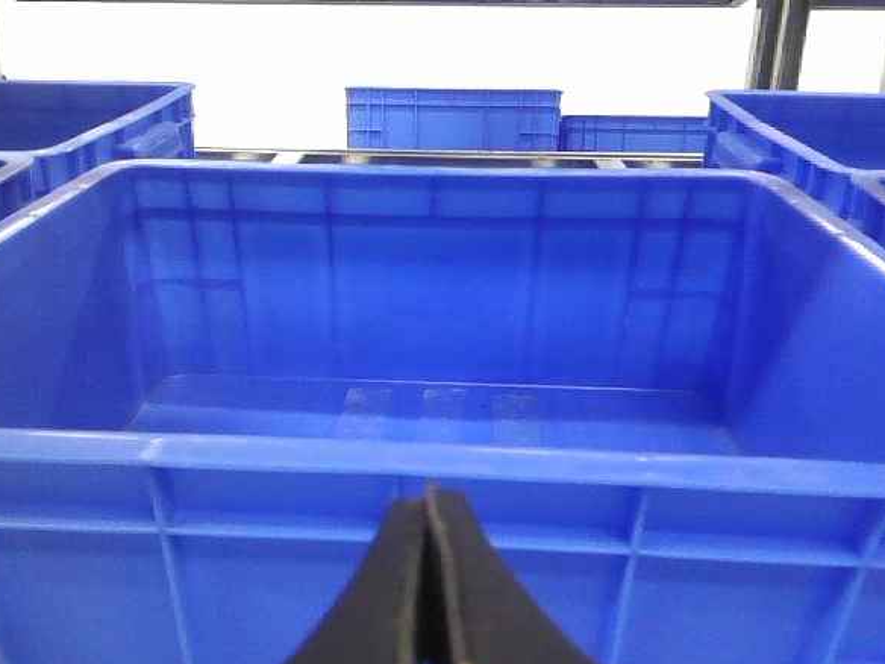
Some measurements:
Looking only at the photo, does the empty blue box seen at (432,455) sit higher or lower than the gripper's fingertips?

Higher

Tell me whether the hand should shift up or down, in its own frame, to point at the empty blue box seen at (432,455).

Down

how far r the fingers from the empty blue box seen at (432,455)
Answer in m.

About 0.097 metres

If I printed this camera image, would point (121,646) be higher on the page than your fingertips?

No

